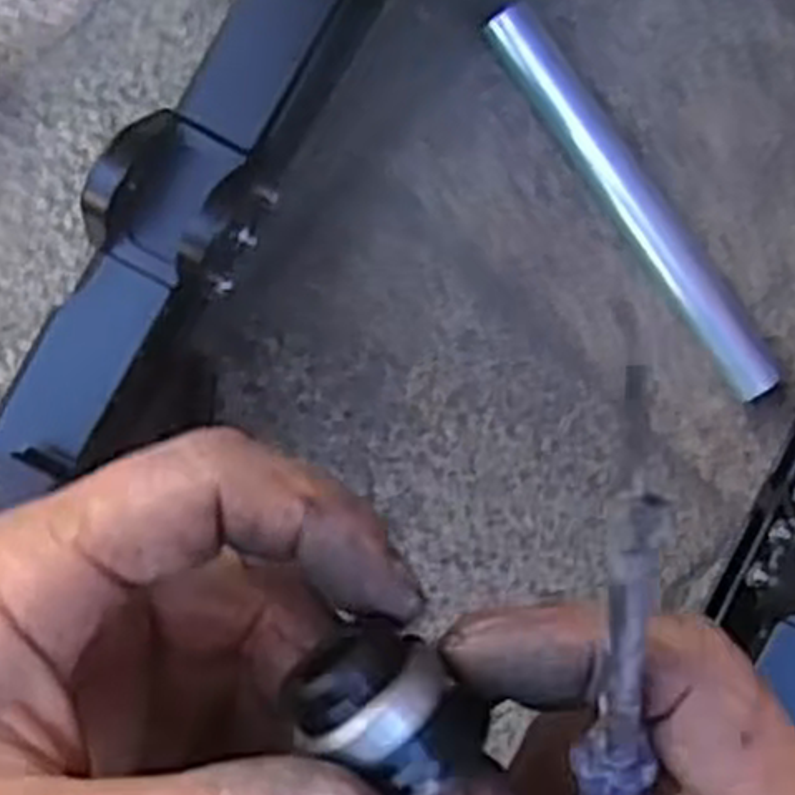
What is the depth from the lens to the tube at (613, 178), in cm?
48.2
